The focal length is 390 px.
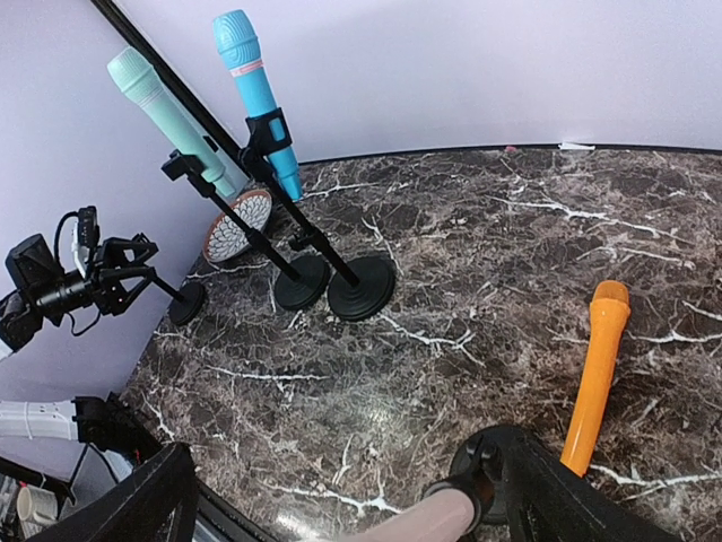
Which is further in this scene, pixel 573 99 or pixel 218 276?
pixel 218 276

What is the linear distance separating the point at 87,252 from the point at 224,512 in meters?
0.42

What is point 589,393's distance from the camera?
1.100 feet

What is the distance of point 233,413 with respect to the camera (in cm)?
57.9

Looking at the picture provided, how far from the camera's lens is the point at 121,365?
79.3 cm

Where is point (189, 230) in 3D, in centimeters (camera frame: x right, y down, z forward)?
(-45.2, -10.6, 94.9)

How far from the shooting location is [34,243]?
406 millimetres

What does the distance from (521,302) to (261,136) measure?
0.37 metres

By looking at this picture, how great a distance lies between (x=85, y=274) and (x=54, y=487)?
0.65 m

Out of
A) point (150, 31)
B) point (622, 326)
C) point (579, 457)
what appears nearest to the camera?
point (579, 457)

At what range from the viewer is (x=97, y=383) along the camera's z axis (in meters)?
0.74

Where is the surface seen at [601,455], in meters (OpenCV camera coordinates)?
(0.251, 0.190, 0.318)

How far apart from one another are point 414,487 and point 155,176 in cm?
87.9

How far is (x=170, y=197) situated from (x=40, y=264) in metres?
0.51

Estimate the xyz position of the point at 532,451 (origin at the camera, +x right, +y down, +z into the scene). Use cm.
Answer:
(4.3, 4.5, 8.3)

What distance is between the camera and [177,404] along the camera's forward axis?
0.65 m

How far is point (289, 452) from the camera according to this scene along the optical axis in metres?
0.49

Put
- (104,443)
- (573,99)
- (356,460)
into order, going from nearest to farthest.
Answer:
(356,460)
(573,99)
(104,443)

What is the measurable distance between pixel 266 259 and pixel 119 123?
0.50 meters

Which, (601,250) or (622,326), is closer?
(622,326)

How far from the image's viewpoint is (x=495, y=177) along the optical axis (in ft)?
1.99

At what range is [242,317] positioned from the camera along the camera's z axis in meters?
0.70

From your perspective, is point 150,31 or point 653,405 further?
point 150,31
